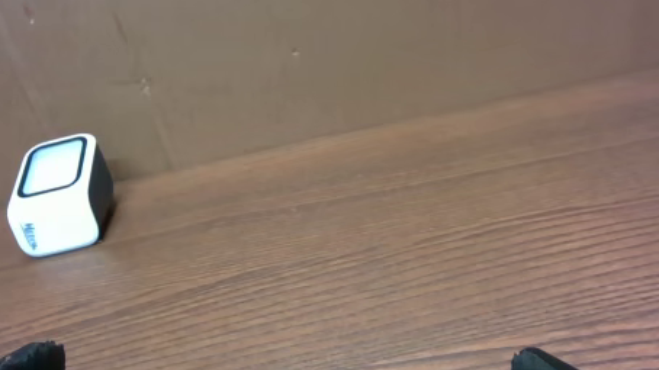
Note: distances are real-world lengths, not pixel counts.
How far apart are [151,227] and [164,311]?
15.4 centimetres

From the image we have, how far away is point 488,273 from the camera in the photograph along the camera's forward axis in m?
0.360

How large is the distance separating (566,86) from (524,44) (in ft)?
0.282

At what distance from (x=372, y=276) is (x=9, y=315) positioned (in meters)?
0.331

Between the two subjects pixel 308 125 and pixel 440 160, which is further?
pixel 308 125

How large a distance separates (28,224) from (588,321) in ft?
1.651

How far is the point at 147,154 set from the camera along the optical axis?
62.2 cm

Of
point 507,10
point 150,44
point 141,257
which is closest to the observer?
point 141,257

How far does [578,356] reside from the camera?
0.940 ft

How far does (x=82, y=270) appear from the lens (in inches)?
17.72

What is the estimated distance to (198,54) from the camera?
572 millimetres

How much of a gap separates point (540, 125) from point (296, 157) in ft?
0.936

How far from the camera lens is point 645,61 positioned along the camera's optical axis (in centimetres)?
65.0

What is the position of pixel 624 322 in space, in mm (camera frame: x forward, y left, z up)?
(303, -181, -85)

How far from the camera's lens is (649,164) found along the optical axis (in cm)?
45.5

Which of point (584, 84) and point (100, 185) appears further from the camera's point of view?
point (584, 84)

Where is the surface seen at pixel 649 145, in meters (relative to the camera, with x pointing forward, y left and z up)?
(0.483, -0.308, 0.038)

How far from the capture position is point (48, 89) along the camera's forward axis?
567 mm

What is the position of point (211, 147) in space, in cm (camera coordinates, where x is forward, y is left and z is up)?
(62.9, 16.1, 5.1)

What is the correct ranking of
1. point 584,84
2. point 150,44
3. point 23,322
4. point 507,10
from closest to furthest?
point 23,322
point 150,44
point 507,10
point 584,84

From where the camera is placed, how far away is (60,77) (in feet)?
1.846

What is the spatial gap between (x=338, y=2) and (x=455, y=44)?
156 millimetres

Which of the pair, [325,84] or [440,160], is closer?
[440,160]
